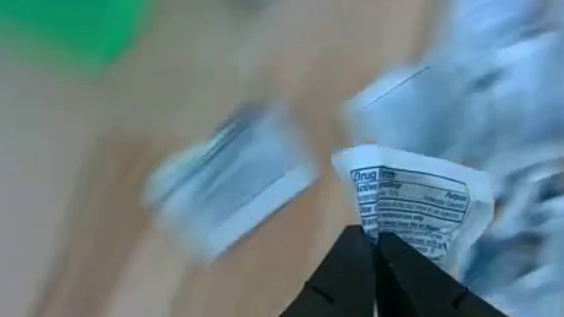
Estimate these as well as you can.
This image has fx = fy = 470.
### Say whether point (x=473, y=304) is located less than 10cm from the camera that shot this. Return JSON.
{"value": true}

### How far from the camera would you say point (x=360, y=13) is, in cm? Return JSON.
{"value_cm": 17.4}

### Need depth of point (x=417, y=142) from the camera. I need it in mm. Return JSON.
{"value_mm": 179}

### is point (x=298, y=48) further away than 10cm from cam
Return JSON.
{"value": true}

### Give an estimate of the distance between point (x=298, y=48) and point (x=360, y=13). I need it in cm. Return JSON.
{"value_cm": 2.7}

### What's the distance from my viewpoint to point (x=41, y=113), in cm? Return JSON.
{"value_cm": 15.9}

